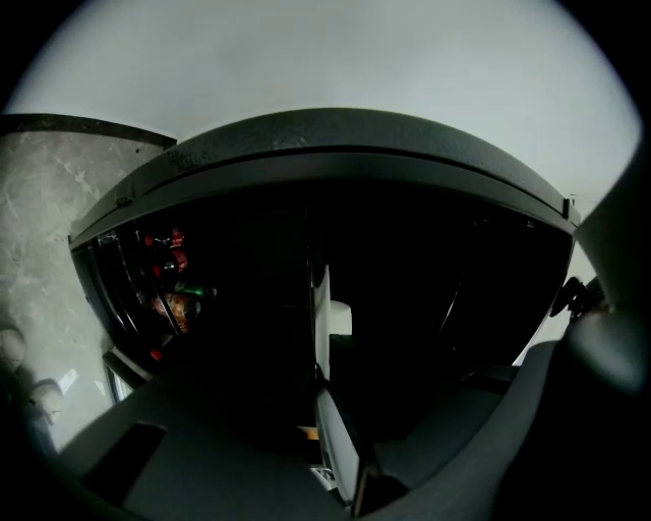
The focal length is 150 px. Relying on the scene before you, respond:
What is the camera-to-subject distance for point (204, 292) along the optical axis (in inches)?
12.77

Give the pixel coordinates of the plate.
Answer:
[321,311]

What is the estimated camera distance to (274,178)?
2.64 inches

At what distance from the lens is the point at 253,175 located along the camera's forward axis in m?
0.067

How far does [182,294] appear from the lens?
273mm

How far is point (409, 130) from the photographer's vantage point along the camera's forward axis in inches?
2.34

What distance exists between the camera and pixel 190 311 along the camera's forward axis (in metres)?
0.268
